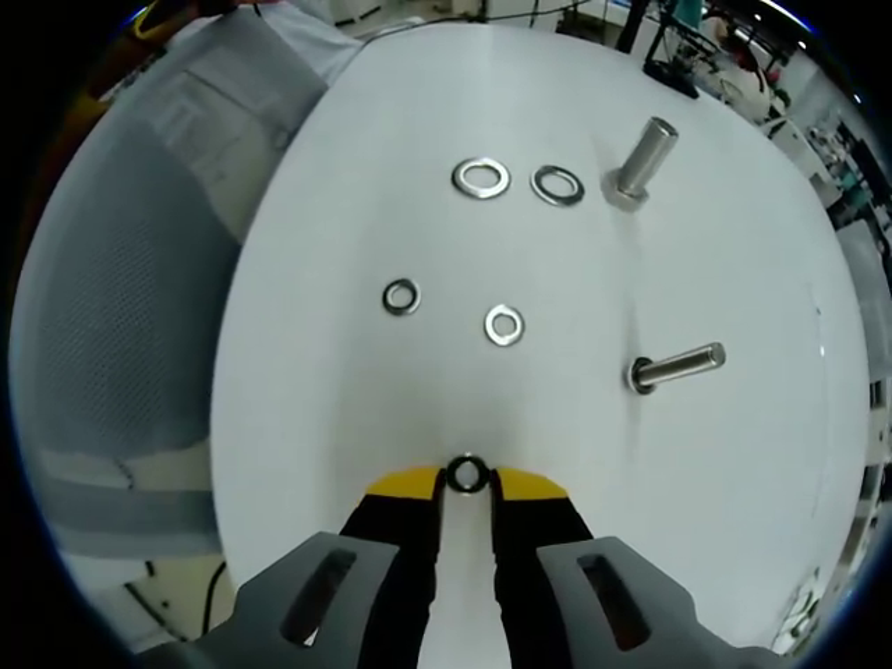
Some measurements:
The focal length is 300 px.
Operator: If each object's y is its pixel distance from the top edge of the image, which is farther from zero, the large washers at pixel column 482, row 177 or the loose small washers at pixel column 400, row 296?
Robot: The loose small washers
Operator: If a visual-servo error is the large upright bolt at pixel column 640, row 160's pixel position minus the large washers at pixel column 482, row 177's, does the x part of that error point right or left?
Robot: Right
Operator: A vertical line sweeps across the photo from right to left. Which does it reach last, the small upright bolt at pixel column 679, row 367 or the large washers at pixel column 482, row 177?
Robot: The large washers
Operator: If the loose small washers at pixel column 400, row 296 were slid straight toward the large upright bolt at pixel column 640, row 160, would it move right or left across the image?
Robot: Right
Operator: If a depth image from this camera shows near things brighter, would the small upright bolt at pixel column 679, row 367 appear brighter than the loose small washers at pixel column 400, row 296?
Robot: Yes
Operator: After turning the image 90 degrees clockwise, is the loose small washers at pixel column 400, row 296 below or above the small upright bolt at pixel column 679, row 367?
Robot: Above
